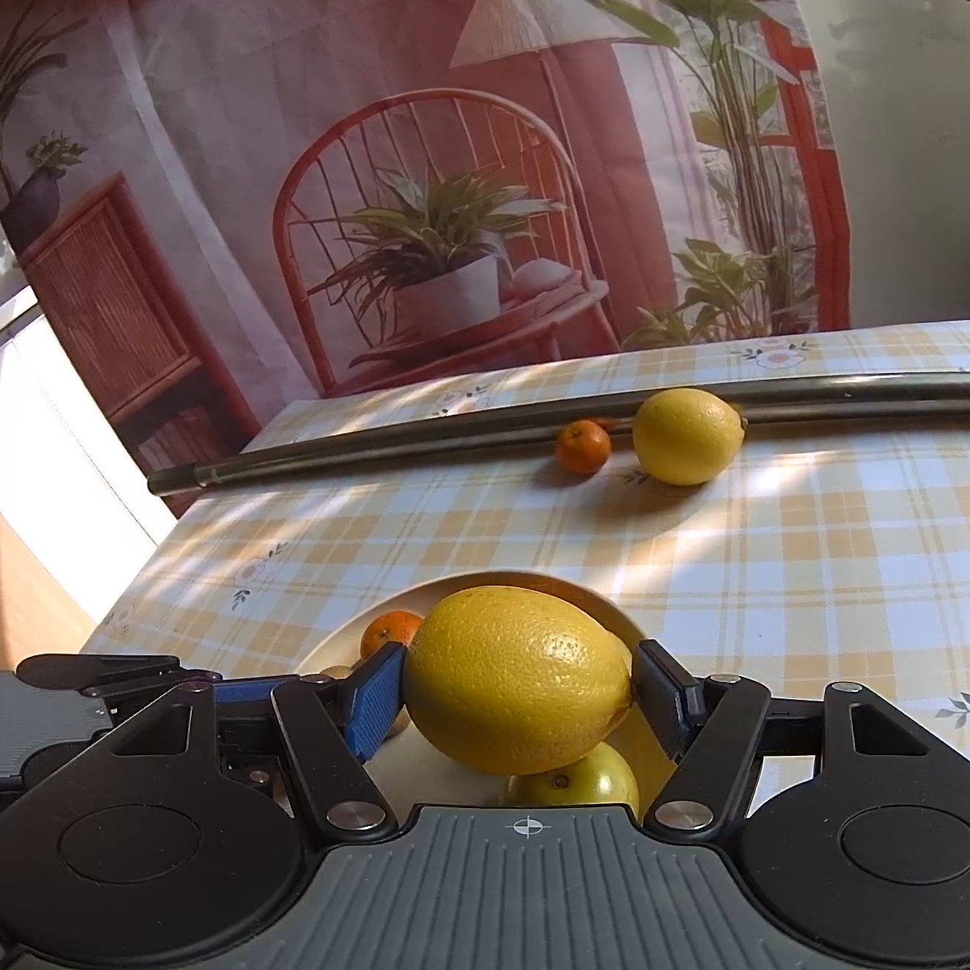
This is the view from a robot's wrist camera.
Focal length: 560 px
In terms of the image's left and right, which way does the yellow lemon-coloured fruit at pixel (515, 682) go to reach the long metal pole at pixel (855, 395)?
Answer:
right
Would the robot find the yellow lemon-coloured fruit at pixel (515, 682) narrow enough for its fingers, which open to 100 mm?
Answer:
yes
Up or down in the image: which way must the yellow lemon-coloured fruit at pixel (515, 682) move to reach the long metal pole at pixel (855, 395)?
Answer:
up
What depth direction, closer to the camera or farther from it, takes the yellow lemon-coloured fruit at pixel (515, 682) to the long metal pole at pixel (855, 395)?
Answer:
farther
